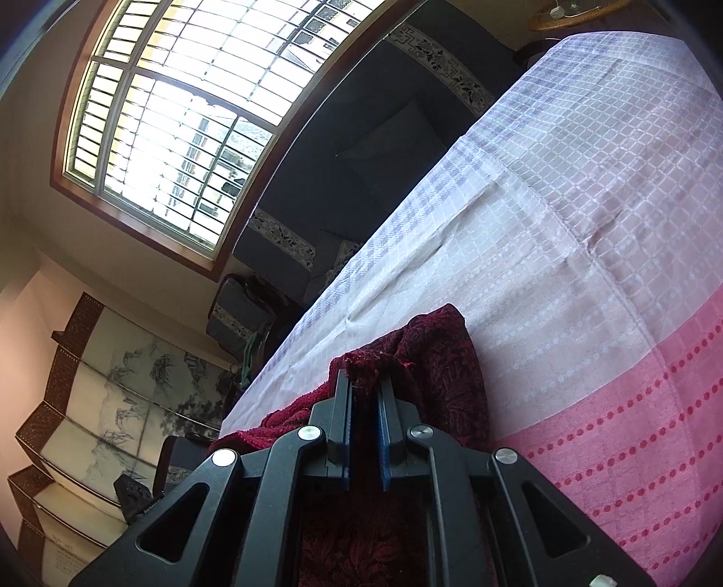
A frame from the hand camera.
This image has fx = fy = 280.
is the spot at pixel (x=546, y=366) nearer to camera compared to the spot at pixel (x=394, y=148)
Answer yes or no.

Yes.

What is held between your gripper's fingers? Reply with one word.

Cloth

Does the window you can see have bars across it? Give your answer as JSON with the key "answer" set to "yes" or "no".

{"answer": "yes"}

What's the z-distance of the spot at pixel (x=180, y=226) from the camera? Use m.

1.566m.

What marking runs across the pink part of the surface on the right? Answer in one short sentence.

It has rows of small, darker red dots.

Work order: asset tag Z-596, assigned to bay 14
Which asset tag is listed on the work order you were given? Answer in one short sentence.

The asset tag is Z-596.

i need the depth for the spot at pixel (x=148, y=428)
Use m.

1.458m.

